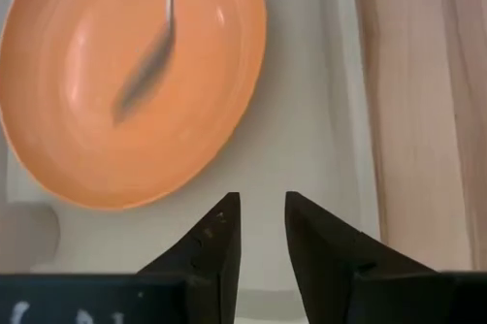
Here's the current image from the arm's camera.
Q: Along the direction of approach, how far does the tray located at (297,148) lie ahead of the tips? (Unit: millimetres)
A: The approach depth from the fingertips to the tray located at (297,148) is about 113 millimetres.
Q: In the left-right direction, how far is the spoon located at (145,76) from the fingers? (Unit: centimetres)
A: The lateral offset of the spoon located at (145,76) from the gripper fingertips is 8.7 centimetres to the left.
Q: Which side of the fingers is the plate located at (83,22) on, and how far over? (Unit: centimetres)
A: Lining my fingers up with the plate located at (83,22) takes a sideways move of 15.1 centimetres to the left.
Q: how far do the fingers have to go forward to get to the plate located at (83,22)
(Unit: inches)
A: Looking down the gripper's axis, the fingertips are behind the plate located at (83,22) by 8.5 inches.
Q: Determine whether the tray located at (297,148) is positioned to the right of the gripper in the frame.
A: yes
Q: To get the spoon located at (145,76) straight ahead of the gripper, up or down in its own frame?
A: For pointing at the spoon located at (145,76), the required vertical shift in the gripper's frame is up.
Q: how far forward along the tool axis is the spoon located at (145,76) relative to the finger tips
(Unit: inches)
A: Along the gripper's pointing direction, the spoon located at (145,76) lies ahead of the fingertips by 7.0 inches.
